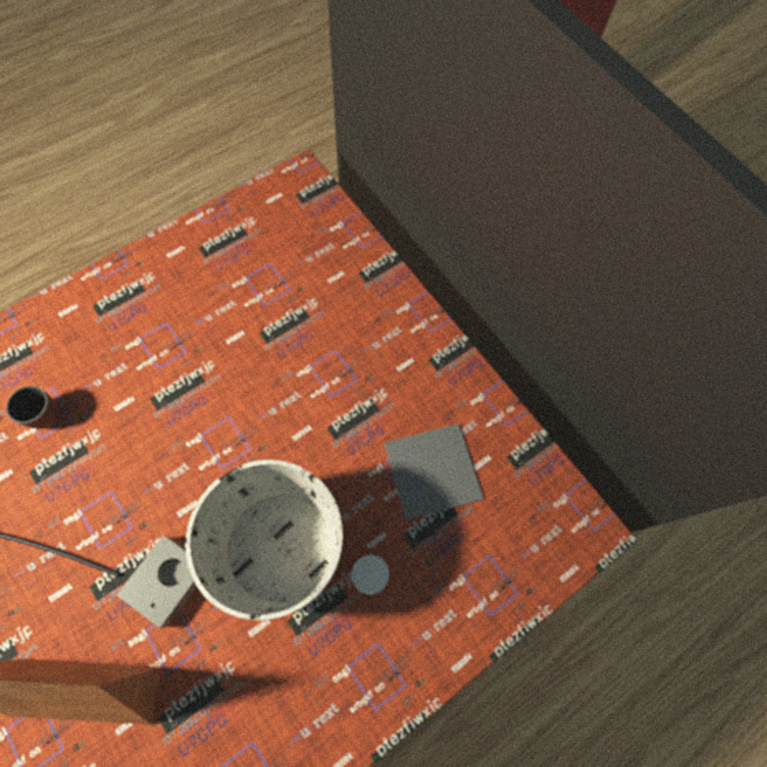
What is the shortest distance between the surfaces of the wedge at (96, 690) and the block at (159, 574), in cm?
~4 centimeters

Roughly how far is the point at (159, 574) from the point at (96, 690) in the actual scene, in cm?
~16 centimeters

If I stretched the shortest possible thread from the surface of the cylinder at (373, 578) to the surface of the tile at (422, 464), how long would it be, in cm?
~5 centimeters

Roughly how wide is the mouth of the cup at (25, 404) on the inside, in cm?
~4 centimeters

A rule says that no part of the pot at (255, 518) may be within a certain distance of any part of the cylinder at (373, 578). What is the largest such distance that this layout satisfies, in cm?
~2 centimeters

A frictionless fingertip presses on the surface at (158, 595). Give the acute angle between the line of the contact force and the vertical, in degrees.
~1 deg

